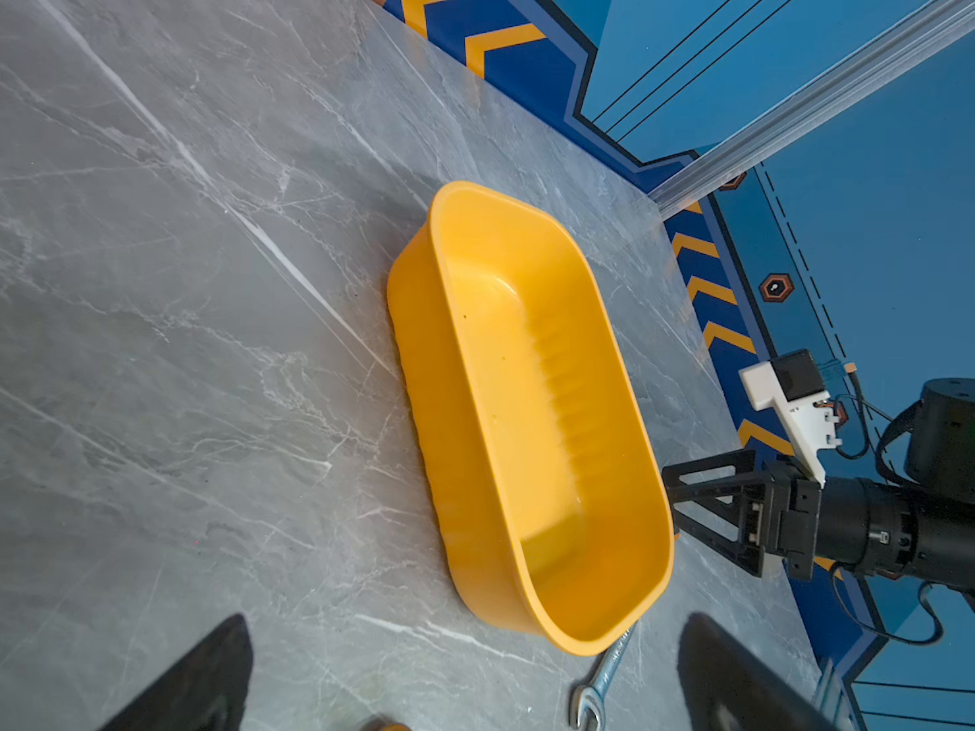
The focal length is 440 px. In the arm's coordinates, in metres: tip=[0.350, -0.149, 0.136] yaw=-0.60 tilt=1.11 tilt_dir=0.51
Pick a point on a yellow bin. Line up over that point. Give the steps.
Yellow bin: at (548, 492)
Going straight down, the gripper lands at: (261, 639)
Error right in the image ≈ 0.185 m
Error up in the image ≈ 0.085 m
Image right, in the arm's axes = (cos(yaw), sin(yaw)) = (cos(-0.60), sin(-0.60)) = (0.825, -0.565)
Image up, in the arm's axes = (-sin(yaw), cos(yaw)) = (0.565, 0.825)
Move = error right * image right + error up * image up = 0.185 * (0.825, -0.565) + 0.085 * (0.565, 0.825) = (0.201, -0.034) m
New position = tip + move = (0.350, -0.149) + (0.201, -0.034) = (0.551, -0.183) m
Length of the move = sqrt(0.201^2 + (-0.034)^2) = 0.204 m
Lined up to begin with (within 0.02 m)? 0.204 >= 0.02, so no
